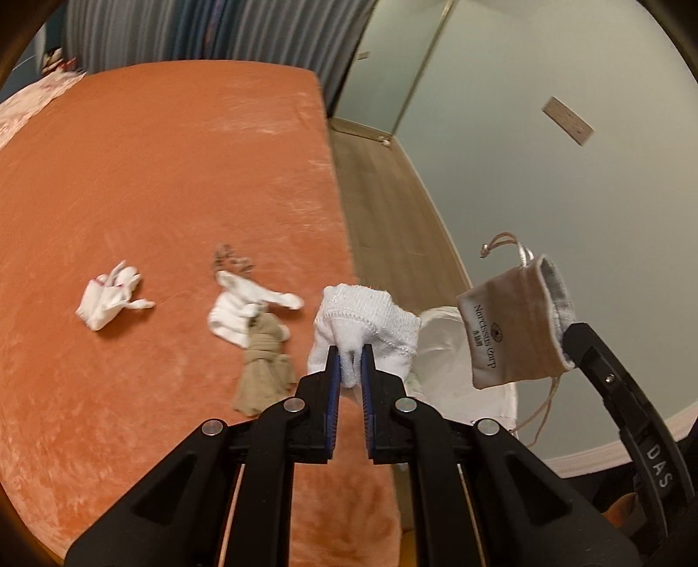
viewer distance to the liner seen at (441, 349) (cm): 46.9
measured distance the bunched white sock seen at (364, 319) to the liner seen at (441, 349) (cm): 39.6
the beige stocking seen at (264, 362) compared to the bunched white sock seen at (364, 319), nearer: bunched white sock
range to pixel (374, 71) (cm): 144.1
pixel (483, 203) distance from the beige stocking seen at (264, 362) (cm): 119.1
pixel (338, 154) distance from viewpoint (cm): 153.1
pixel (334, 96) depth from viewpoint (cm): 156.4
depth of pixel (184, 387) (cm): 24.3
